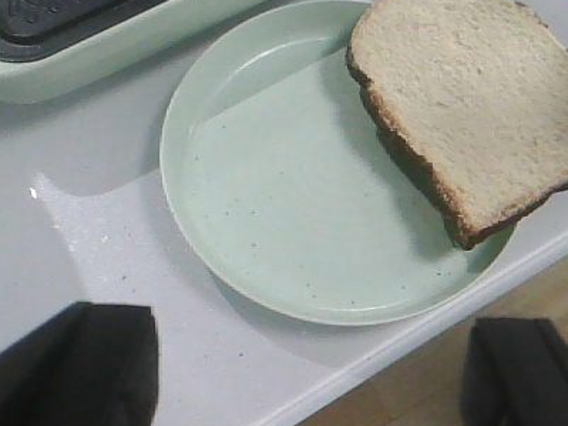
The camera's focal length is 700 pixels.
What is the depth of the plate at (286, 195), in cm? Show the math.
Real span ≈ 17.2 cm
Edge pixels: (222, 37), (402, 316)
Span in pixels = √((402 − 222)² + (316 − 37)²) = 332 px
Depth = focal length × real span / span in pixels = 700 × 17.2 / 332 = 36.3 cm
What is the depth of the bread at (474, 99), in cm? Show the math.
Real span ≈ 10.4 cm
Edge pixels: (395, 159), (556, 40)
Span in pixels = √((556 − 395)² + (159 − 40)²) = 200 px
Depth = focal length × real span / span in pixels = 700 × 10.4 / 200 = 36.4 cm
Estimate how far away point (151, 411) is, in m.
0.111
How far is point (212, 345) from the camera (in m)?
0.324
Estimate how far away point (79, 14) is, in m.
0.333
